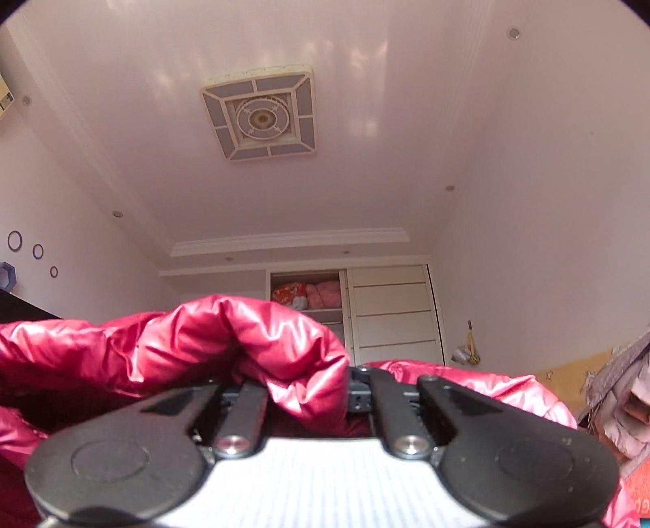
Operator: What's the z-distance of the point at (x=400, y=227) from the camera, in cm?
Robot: ~281.4 centimeters
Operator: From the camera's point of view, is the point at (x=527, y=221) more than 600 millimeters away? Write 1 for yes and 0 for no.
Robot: 1
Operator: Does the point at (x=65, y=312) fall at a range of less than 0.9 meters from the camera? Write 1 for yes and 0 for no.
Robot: 0
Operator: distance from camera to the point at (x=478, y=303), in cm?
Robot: ~208.2 centimeters
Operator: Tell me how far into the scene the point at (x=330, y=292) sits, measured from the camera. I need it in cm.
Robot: ~313.5 centimeters
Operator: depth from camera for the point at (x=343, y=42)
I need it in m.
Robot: ~1.113 meters
